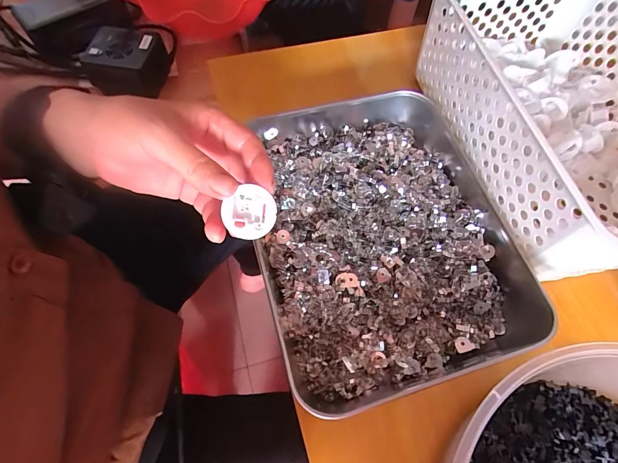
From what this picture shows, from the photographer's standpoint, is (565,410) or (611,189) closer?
(565,410)

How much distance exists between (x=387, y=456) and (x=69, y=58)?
600mm

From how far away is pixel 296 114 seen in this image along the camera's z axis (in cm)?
32.6

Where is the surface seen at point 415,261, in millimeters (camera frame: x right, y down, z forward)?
(90, 26, 295)

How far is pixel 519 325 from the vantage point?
0.279m

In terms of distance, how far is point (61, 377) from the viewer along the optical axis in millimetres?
196

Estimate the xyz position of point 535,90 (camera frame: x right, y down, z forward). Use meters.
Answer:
(0.230, -0.143, 0.352)

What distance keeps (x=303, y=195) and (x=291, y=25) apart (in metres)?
0.623

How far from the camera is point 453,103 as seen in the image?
1.078 ft

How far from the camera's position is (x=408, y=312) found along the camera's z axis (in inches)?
11.06

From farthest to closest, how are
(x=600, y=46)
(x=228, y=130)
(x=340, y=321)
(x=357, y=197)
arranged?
(x=600, y=46)
(x=357, y=197)
(x=340, y=321)
(x=228, y=130)

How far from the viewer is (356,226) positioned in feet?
1.012

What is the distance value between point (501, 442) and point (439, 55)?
327 millimetres

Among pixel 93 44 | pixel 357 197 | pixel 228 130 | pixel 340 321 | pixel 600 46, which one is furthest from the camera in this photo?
pixel 93 44

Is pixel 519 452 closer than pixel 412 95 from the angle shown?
Yes

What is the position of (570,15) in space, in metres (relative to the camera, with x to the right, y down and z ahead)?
(0.294, -0.243, 0.390)

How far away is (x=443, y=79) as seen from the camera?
1.103ft

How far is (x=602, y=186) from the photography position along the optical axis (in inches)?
14.02

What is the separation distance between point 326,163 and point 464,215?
13.2 cm

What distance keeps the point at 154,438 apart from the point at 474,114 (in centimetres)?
39.1

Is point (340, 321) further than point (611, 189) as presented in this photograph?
No

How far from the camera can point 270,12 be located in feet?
2.575

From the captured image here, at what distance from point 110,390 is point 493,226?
31.6 cm
